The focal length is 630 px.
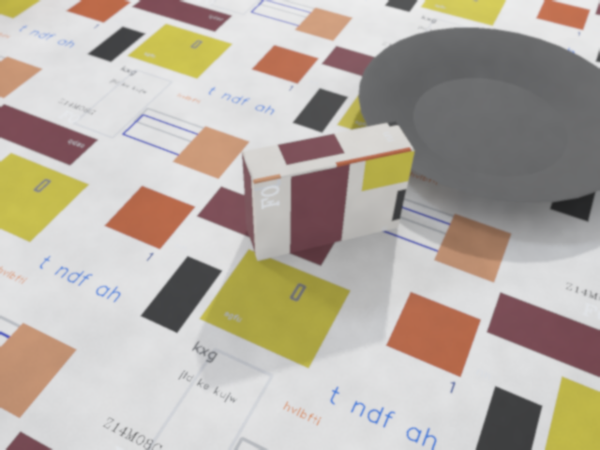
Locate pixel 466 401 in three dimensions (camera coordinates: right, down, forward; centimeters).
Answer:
(8.1, 8.6, 30.5)

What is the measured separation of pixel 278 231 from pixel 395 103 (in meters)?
0.154

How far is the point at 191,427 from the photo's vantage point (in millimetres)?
293

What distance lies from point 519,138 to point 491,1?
191mm

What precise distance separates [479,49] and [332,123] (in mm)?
137

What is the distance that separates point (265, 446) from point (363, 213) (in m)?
0.138

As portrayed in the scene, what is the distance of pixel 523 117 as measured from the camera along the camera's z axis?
0.444 meters

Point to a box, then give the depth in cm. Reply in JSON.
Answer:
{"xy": [325, 188], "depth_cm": 33.1}

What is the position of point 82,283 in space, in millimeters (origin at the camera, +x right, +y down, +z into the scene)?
(-121, 32, 346)

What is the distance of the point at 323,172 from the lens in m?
0.321

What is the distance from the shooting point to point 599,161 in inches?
15.71

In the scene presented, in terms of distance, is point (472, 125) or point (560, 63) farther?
point (560, 63)

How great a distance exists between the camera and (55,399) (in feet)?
0.987

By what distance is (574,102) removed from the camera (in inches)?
17.63

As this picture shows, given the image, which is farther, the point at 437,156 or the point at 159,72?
the point at 159,72

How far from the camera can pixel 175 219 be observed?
14.90 inches

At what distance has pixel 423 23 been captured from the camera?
1.740ft

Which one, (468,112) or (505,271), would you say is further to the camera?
(468,112)
